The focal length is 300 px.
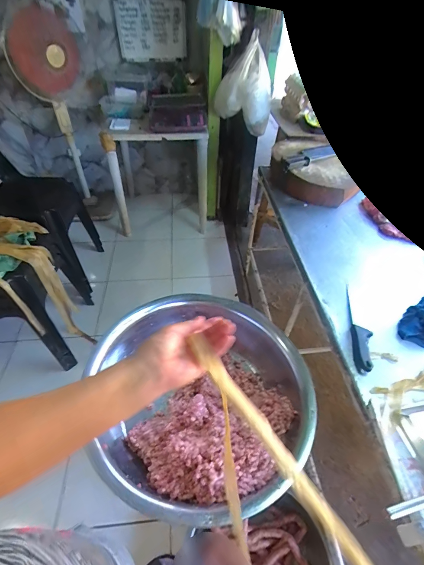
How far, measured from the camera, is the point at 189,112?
1.611 metres

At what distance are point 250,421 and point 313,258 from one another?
32.39 inches

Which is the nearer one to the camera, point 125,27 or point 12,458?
point 12,458

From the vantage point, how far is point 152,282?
181.2cm

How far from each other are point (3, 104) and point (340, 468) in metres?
2.647

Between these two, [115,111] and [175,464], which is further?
[115,111]

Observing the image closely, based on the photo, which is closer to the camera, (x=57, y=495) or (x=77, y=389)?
(x=77, y=389)

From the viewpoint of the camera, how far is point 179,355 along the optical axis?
401 mm

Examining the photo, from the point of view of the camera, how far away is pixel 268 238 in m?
2.225

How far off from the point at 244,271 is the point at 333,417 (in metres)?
0.989

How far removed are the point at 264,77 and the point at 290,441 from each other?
163.9 centimetres

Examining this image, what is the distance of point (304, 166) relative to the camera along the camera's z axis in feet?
4.179

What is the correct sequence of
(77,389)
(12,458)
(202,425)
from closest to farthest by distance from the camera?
(12,458), (77,389), (202,425)

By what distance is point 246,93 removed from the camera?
147.4 centimetres

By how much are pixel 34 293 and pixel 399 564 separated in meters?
1.606

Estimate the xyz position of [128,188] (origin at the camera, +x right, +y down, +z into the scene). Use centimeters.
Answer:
(-68.1, -76.2, 242.3)

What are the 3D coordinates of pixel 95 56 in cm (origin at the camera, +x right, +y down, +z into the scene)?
(-72.8, -141.4, 185.8)

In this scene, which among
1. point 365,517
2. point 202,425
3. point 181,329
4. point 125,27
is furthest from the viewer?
point 125,27

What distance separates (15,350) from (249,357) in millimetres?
1203

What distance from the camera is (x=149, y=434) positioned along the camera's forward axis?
2.571ft

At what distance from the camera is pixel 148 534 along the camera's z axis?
1008 millimetres

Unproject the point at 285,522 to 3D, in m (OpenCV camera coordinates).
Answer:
(0.247, 0.809, 1.001)

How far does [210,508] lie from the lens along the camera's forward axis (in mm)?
617
